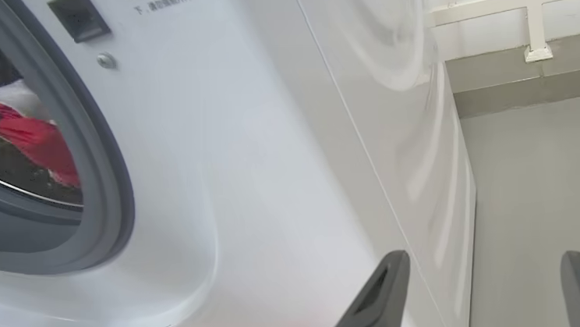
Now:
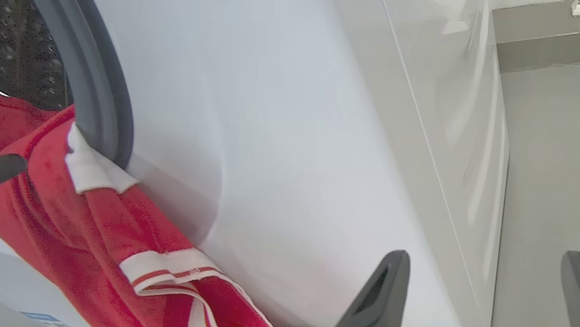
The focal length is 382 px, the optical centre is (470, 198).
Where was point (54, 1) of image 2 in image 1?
[72, 123]
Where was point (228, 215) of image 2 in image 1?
[220, 281]
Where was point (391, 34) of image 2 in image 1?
[349, 128]
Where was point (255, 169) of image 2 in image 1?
[243, 243]
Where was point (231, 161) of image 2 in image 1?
[222, 238]
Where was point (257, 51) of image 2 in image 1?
[243, 157]
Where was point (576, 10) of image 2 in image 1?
[528, 57]
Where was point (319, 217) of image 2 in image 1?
[299, 277]
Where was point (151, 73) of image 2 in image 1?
[153, 172]
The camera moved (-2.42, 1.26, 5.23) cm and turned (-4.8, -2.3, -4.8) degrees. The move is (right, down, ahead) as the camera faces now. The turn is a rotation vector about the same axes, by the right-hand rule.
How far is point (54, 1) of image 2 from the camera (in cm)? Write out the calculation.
Same point in image 1: (72, 123)
Lens distortion: too large to triangulate
Estimated depth ≈ 17.8 cm
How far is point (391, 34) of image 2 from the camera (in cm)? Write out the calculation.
Same point in image 1: (349, 128)
Lens distortion: small
With the camera's turn undone = (349, 128) rotated by (4.8, 2.3, 4.8) degrees = (371, 86)
Shift in y = 86 - 34 = 52 px
Pixels from centre = 86 - 198 = -112 px
Depth = (focal length · move down - pixels from centre · move ahead) / shift = (382 · 1.26 - (-112) · 5.23) / 52 = (481.32 - (-585.76)) / 52 = 1067.08 / 52 = 20.5 cm
